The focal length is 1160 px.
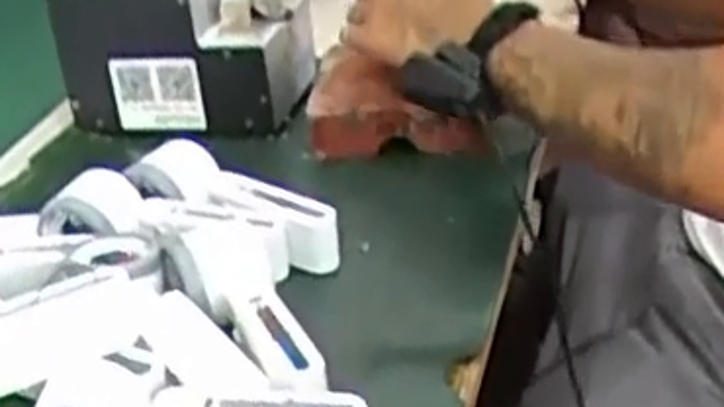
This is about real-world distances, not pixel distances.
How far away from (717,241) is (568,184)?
16.1 cm

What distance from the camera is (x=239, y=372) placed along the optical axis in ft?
2.013

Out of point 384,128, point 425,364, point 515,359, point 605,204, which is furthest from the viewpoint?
point 515,359

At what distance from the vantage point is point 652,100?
0.636 m

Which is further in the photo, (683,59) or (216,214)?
(216,214)

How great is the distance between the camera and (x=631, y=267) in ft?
3.322

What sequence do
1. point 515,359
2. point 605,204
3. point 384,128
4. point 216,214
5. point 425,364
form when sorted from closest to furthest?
point 425,364 < point 216,214 < point 384,128 < point 605,204 < point 515,359

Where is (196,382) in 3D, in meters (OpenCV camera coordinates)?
(-0.087, 0.094, 0.608)

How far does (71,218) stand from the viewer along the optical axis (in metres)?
0.769

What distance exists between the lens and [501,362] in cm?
112.4

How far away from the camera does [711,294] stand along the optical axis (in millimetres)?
873

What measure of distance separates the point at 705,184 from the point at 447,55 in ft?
0.664

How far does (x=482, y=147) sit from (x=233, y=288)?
27.5cm

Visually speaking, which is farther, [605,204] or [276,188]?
[605,204]

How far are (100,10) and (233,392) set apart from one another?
1.550 feet

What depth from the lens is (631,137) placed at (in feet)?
2.255

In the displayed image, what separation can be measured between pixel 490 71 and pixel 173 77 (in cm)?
30.7

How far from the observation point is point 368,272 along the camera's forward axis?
75.4 centimetres

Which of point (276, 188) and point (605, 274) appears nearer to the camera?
point (276, 188)

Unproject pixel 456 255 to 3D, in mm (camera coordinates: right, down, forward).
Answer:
(69, 38, 860)

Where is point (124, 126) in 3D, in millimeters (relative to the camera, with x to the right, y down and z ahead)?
(-205, -67, 993)

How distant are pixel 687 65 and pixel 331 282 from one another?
0.860ft

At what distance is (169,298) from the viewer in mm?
664
